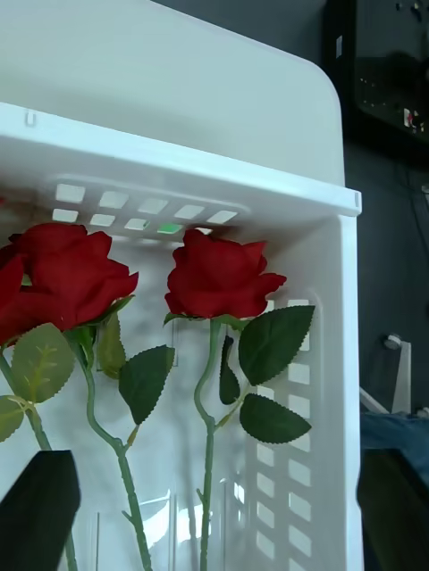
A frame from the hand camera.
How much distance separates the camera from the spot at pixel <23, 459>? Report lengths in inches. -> 9.4 inches.
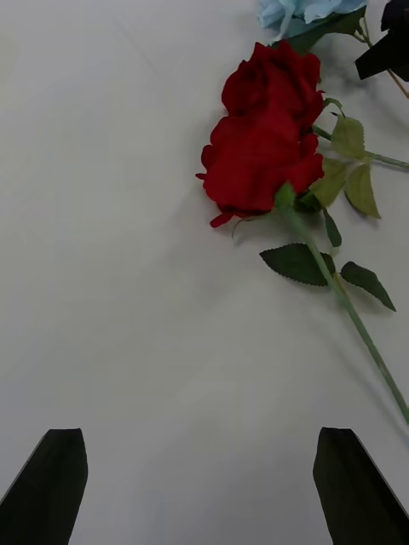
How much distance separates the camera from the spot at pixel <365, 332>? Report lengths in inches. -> 9.6 inches.
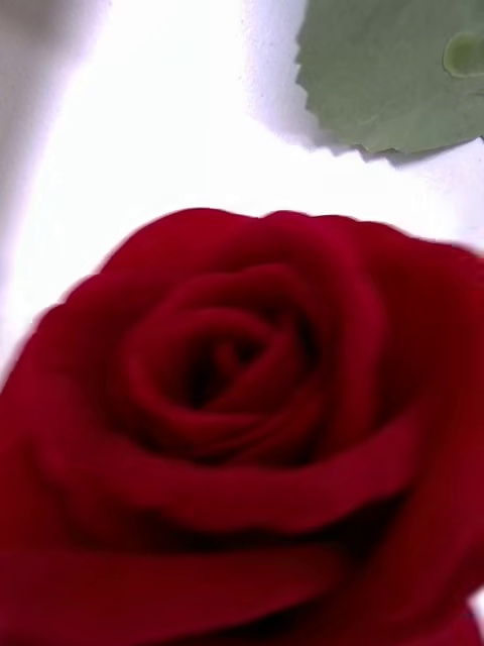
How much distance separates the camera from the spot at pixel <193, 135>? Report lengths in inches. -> 3.3 inches.
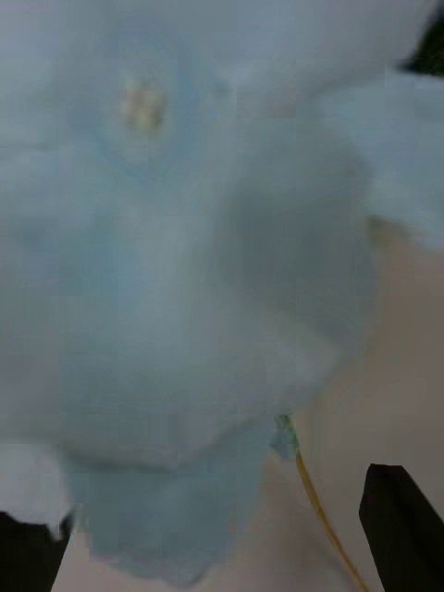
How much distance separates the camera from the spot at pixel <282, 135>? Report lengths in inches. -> 5.7 inches.
